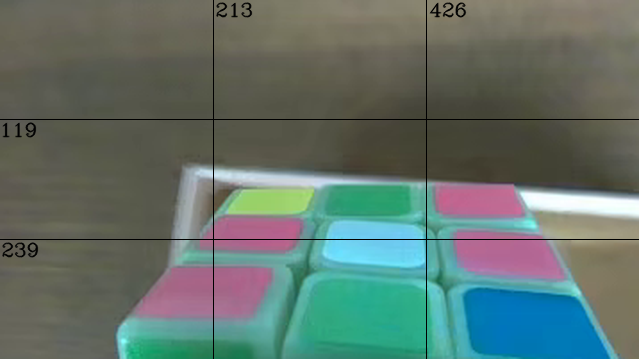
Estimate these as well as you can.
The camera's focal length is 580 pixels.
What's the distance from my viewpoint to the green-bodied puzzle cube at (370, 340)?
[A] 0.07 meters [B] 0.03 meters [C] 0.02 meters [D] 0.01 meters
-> [A] 0.07 meters
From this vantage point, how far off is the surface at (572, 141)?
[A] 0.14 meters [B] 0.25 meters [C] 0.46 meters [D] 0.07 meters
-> [B] 0.25 meters
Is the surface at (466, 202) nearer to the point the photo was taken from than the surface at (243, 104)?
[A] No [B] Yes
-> [B] Yes
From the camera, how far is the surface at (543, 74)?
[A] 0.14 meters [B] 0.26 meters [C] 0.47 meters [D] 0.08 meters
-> [B] 0.26 meters
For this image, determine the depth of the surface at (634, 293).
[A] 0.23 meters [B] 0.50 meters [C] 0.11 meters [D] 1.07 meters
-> [A] 0.23 meters
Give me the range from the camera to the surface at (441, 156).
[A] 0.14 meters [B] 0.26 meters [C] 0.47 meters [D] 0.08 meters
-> [B] 0.26 meters
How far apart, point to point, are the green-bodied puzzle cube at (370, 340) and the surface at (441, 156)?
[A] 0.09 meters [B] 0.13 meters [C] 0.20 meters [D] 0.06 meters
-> [C] 0.20 meters
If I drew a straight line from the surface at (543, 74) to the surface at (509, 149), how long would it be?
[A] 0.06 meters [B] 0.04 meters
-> [B] 0.04 meters
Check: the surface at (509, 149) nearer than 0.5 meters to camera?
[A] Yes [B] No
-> [A] Yes
